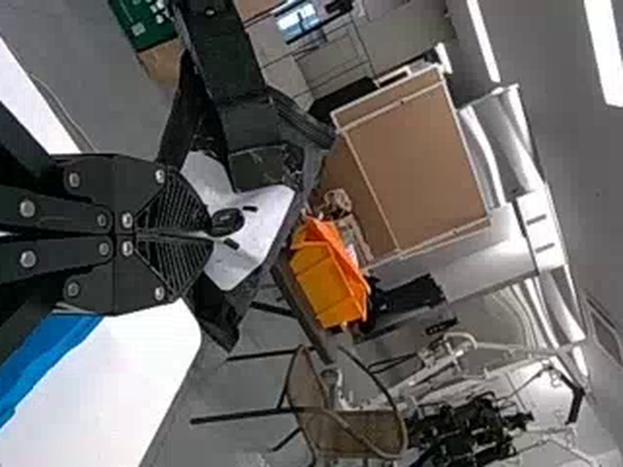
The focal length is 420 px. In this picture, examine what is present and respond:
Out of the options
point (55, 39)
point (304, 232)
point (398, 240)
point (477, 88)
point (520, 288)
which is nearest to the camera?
point (304, 232)

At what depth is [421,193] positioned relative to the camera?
3.537 metres

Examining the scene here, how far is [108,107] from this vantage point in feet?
7.634

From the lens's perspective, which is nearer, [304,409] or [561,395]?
[304,409]

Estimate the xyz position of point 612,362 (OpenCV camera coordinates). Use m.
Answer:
(3.464, 1.497, 4.587)

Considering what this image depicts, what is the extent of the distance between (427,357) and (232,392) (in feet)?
6.155

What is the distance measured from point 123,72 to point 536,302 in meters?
4.709

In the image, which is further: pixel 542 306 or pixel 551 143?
pixel 542 306

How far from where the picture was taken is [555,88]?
3486 mm

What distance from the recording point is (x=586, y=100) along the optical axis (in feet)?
10.114

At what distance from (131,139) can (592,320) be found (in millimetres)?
5151

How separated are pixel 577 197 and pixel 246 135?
4.521 meters

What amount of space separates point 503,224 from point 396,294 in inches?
63.65

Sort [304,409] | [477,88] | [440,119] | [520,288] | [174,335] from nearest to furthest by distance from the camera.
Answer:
[174,335] < [304,409] < [440,119] < [520,288] < [477,88]

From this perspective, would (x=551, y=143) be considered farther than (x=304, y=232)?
Yes

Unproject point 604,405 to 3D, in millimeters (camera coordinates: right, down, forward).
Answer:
(3893, 2298, 5300)

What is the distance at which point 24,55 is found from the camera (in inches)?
73.96

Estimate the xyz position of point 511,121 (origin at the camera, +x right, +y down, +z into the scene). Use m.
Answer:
(1.882, -1.056, 3.835)

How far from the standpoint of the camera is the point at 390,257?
3.770m

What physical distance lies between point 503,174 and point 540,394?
287.5 cm

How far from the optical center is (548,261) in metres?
4.304

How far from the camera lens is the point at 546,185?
408.7cm

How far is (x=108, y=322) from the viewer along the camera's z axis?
585 mm
